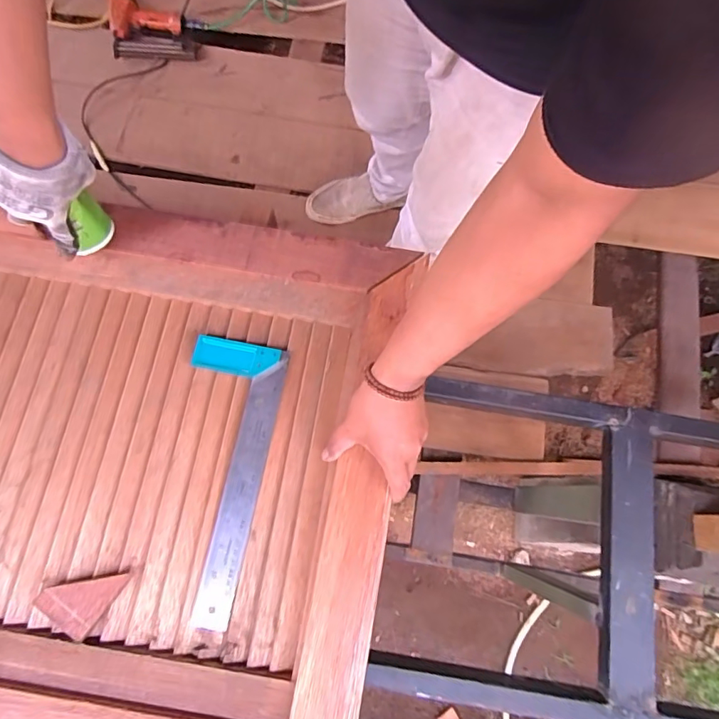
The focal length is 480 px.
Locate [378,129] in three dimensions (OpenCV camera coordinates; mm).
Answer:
(31, -378, 790)

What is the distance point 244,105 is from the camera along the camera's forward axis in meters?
1.290

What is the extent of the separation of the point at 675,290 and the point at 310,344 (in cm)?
106.7

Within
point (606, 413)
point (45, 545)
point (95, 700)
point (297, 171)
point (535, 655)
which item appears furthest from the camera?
point (535, 655)

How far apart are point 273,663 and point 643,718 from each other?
0.456 metres

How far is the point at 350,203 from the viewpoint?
1.143 metres

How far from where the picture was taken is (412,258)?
23.49 inches

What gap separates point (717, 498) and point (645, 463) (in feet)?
1.222

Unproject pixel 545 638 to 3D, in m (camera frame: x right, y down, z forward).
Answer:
(0.627, 0.938, 1.614)

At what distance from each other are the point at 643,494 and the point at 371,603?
16.33 inches

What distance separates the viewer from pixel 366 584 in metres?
0.490

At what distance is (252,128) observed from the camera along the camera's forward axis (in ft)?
4.169

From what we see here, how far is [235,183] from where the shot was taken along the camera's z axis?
121.9cm

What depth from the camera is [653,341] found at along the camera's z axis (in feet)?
6.436

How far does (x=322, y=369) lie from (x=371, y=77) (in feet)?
1.333

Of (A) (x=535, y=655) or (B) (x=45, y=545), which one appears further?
(A) (x=535, y=655)

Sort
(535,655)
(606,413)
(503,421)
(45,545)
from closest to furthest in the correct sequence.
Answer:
(45,545)
(606,413)
(503,421)
(535,655)

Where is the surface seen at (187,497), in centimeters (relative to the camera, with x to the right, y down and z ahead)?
(-19.0, 15.3, 53.0)

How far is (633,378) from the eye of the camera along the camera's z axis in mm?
1933

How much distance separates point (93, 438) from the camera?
0.544m

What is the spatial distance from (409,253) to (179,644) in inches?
19.74

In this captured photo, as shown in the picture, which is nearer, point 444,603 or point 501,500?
point 501,500
